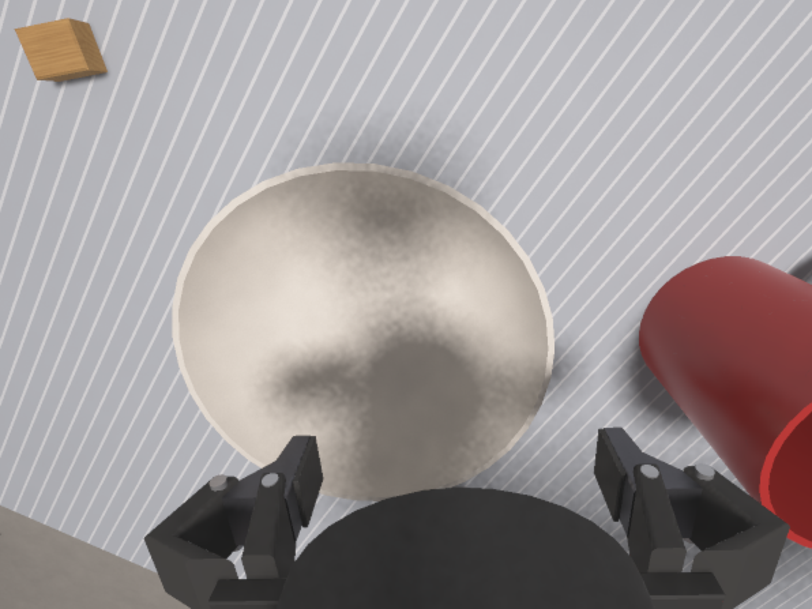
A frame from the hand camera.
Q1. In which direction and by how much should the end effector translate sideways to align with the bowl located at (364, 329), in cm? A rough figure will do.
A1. It comes to 5 cm to the left.

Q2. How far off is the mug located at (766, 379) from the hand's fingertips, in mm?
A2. 114 mm from the fingertips.

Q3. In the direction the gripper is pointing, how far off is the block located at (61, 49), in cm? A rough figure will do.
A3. I'd say 9 cm.

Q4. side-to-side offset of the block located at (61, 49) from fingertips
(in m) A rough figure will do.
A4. Roughly 0.17 m to the left for the block located at (61, 49).

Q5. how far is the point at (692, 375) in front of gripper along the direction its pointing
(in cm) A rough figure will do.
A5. About 5 cm.

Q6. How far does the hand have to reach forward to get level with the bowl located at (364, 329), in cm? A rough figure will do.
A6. About 10 cm.

